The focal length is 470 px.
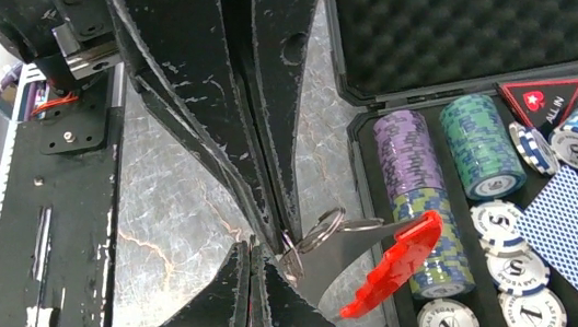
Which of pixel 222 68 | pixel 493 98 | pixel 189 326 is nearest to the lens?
pixel 189 326

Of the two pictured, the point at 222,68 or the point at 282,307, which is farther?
the point at 222,68

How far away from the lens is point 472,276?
0.984 ft

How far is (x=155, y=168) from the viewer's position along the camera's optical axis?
44.4 centimetres

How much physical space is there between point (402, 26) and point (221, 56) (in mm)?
314

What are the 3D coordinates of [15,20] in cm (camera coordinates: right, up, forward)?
(-22.3, 11.7, 37.8)

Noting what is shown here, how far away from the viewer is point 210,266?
1.274 ft

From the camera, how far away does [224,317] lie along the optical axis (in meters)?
0.09

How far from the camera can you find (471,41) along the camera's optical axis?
15.64 inches

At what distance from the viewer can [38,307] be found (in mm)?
383

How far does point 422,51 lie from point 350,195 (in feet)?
0.43

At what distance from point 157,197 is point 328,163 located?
160mm

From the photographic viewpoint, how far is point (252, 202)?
0.505ft

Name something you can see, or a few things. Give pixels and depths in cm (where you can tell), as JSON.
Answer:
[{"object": "keyring", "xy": [322, 228]}, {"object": "glossy tag", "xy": [391, 263], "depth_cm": 22.9}, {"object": "flat silvery strip", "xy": [342, 249], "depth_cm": 18.4}]

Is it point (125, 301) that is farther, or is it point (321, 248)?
point (125, 301)

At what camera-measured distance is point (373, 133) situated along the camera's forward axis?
1.223 feet

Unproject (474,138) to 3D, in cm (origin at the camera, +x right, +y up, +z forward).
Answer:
(12.8, 1.7, 33.9)

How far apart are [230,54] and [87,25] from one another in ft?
0.12
